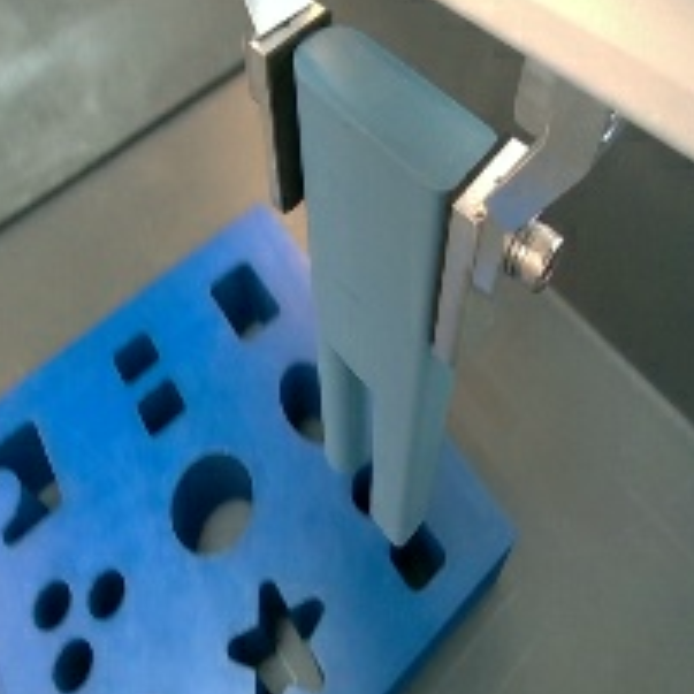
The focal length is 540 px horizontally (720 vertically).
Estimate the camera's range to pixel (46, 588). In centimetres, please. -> About 26.0 centimeters.
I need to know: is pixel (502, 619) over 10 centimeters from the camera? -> yes
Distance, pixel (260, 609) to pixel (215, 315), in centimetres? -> Roughly 13.5 centimeters in a straight line.
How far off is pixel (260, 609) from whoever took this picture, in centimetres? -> Depth: 25.4 centimeters.
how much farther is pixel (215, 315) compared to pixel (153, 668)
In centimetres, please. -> Pixel (215, 315) sits 8.6 centimeters further back.
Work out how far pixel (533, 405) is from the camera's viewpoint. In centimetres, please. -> The depth is 34.5 centimeters.
